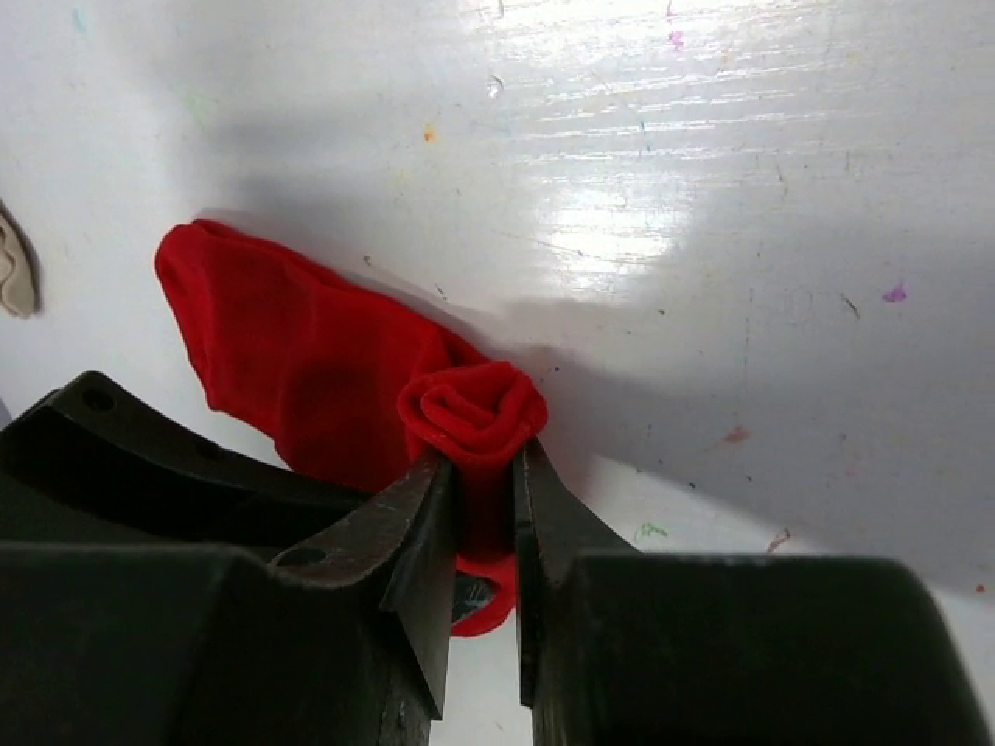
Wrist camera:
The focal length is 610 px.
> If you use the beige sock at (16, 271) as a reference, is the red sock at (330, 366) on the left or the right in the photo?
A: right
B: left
A
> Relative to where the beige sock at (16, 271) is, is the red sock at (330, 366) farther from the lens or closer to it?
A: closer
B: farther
A
